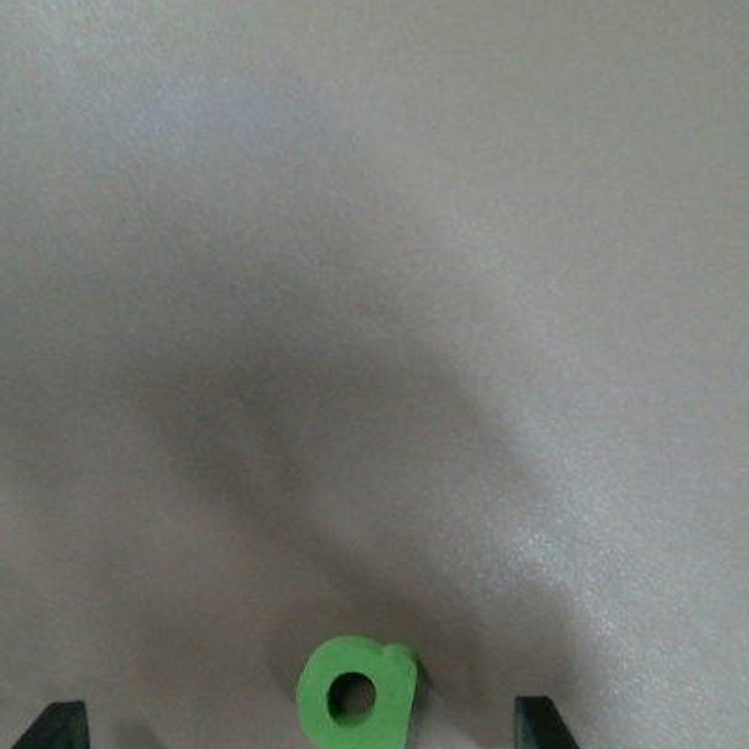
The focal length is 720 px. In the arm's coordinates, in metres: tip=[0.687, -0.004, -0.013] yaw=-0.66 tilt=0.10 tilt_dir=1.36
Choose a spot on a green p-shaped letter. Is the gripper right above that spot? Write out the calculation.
Green p-shaped letter: pixel (373, 735)
Spot straight below the gripper: (302, 710)
Gap right in the image ≈ 0.016 m
Gap up in the image ≈ 0.000 m
Image right, in the arm's axes = (cos(yaw), sin(yaw)) = (cos(-0.66), sin(-0.66)) = (0.790, -0.613)
Image up, in the arm's axes = (-sin(yaw), cos(yaw)) = (0.613, 0.790)
Move = gap right × image right + gap up × image up = 0.016 × (0.790, -0.613) + 0.000 × (0.613, 0.790) = (0.013, -0.010) m
Goal = tip + move = (0.687, -0.004) + (0.013, -0.010) = (0.700, -0.014) m
Length of the move = √(0.013² + (-0.010)²) = 0.016 m
Lined up (within 0.02 m)? 0.016 < 0.02, so yes
